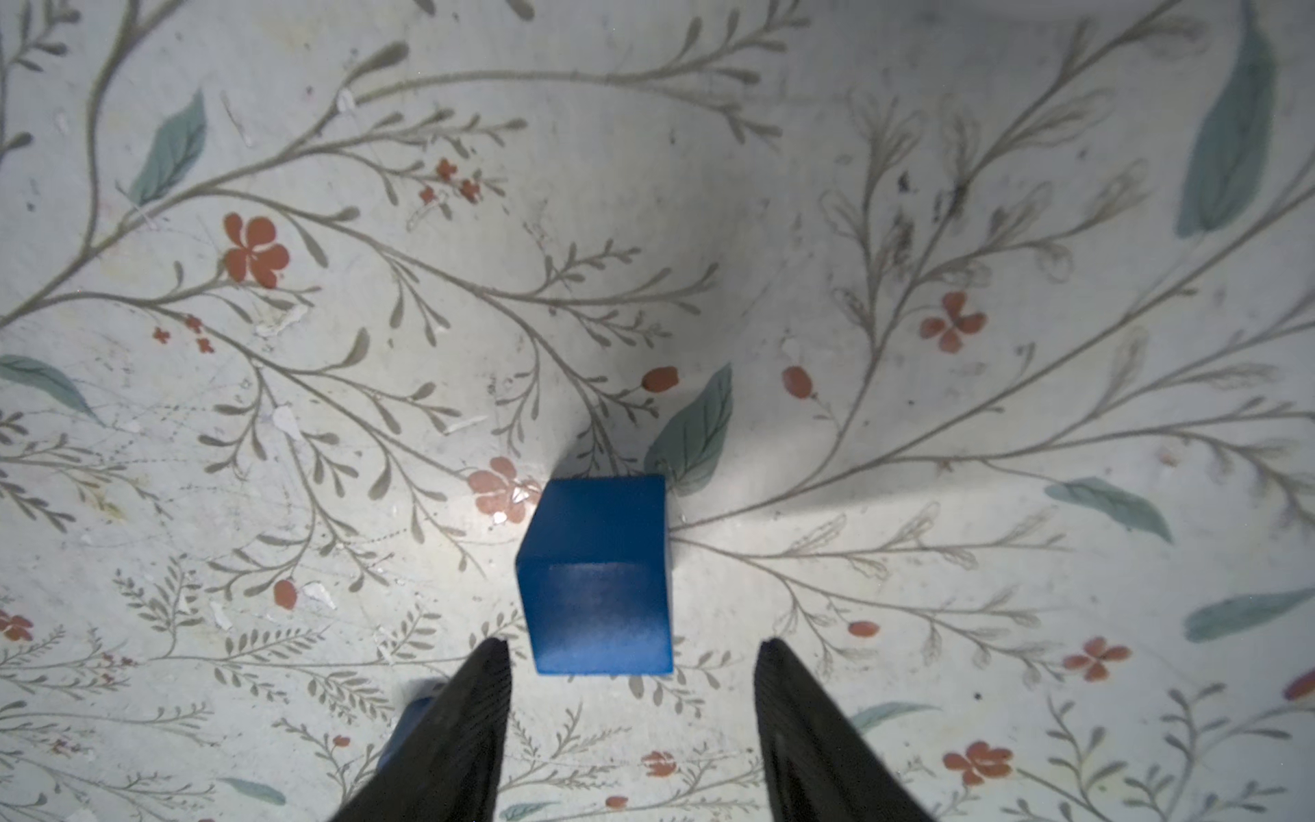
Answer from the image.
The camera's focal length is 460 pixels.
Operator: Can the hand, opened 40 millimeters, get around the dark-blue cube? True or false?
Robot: true
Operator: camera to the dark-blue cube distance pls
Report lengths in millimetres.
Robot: 90 millimeters
